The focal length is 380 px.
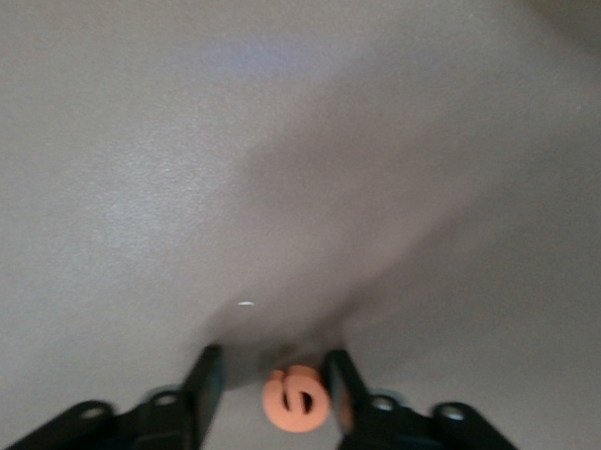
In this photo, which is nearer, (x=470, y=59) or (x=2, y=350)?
(x=470, y=59)

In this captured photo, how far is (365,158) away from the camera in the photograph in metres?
0.138

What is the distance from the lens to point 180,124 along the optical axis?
14.1 cm

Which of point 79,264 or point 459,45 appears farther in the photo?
point 79,264

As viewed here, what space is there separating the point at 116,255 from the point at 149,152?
4.3 centimetres

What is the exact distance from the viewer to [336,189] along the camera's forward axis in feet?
0.462

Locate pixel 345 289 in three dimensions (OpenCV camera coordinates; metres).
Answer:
(0.017, 0.025, 0.147)

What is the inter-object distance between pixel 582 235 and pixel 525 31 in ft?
0.247

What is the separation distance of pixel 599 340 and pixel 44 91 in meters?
0.230

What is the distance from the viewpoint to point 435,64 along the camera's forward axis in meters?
0.132

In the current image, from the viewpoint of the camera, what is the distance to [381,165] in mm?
138

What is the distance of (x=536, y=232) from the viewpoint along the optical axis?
139 mm

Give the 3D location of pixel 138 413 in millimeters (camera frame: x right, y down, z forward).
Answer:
(-49, 57, 115)

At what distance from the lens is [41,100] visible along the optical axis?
0.469 ft

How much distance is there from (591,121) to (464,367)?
0.101m

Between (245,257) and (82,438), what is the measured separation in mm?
74

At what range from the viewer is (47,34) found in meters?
0.139

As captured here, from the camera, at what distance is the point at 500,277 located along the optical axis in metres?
0.142

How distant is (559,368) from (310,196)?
118 mm

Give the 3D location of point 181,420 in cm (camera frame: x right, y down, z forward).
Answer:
(-3.3, 5.5, 10.7)
